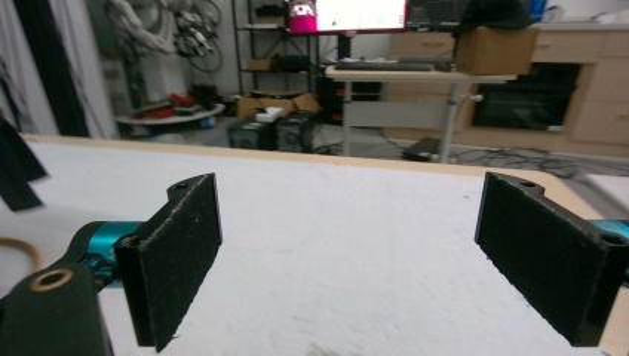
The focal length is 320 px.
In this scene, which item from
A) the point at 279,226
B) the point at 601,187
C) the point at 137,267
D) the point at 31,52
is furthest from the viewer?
the point at 601,187

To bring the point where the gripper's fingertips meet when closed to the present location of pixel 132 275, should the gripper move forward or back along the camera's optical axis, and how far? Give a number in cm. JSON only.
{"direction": "back", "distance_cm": 4.9}

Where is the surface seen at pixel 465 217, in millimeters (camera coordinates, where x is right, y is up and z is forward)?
(153, -41, 327)

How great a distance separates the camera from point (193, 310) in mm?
220

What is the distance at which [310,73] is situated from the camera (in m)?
3.046

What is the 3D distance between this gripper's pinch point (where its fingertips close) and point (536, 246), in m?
0.058

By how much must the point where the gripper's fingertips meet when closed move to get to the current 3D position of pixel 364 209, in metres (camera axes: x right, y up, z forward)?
(0.043, -0.028, 0.230)

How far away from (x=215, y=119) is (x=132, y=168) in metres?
2.919

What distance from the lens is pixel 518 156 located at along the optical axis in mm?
2275

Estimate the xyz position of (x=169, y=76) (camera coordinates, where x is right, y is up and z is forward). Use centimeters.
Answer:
(-128.5, 89.5, 284.6)

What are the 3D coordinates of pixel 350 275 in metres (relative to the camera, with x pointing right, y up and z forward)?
(0.028, -0.076, 0.251)

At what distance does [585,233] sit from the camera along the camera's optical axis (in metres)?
0.066

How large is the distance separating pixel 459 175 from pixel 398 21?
1.450m

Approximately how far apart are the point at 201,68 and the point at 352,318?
3.555 meters

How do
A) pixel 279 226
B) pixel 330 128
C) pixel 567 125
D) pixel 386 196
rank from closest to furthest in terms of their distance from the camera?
pixel 279 226 → pixel 386 196 → pixel 567 125 → pixel 330 128

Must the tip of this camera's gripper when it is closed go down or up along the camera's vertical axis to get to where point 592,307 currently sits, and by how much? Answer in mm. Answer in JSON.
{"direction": "down", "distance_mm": 20}

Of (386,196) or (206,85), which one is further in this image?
(206,85)

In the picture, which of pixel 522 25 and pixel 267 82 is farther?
pixel 267 82

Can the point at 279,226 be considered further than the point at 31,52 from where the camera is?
No

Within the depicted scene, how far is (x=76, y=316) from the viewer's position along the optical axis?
0.049m

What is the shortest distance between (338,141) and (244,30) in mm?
1520

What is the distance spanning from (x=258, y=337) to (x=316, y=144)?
2.285 meters

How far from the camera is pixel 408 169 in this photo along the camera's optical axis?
18.23 inches

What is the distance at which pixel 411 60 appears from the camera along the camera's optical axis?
5.578 feet

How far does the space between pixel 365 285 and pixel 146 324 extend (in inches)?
7.70

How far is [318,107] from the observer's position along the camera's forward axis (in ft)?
9.375

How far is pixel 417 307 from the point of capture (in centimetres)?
22.0
